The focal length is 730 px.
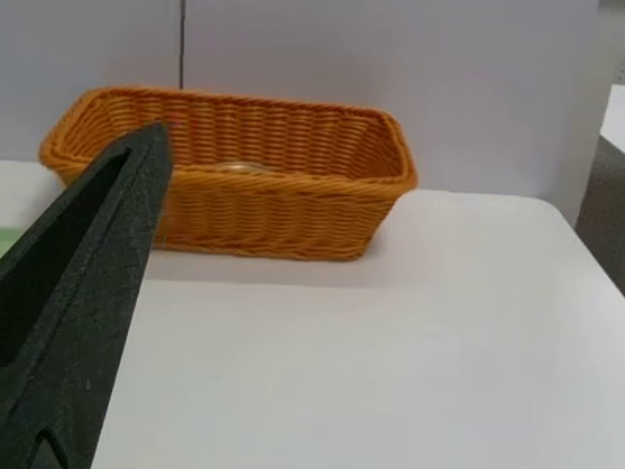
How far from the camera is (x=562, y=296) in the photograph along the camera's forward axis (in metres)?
0.605

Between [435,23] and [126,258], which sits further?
[435,23]

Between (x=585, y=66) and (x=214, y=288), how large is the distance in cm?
45.8

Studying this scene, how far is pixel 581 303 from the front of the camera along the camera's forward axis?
600 millimetres

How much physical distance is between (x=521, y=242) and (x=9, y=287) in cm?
64.5

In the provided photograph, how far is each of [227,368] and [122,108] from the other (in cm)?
32.7

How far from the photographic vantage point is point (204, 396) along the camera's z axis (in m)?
0.467

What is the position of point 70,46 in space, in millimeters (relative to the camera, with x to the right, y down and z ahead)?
(-228, -180, 703)

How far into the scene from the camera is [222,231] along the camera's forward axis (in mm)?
605

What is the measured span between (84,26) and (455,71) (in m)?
0.361

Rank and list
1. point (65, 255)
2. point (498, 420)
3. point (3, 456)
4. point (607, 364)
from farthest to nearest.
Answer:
point (607, 364) > point (498, 420) > point (65, 255) > point (3, 456)

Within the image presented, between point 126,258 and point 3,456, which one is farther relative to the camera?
point 126,258

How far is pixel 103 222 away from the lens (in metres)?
0.095

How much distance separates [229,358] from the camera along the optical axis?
0.500 m

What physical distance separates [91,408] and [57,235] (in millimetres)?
22

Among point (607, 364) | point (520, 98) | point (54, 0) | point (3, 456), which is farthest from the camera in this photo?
point (520, 98)

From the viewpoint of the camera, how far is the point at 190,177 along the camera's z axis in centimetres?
54.9

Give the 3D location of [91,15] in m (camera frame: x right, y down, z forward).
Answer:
(-0.205, -0.206, 0.688)

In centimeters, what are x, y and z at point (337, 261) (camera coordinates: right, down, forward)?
(2.3, 2.2, 62.8)

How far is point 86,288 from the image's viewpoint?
89 millimetres

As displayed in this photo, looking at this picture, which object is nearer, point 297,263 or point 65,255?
point 65,255

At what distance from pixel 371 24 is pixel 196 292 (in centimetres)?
31.5

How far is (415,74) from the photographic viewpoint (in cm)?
72.3
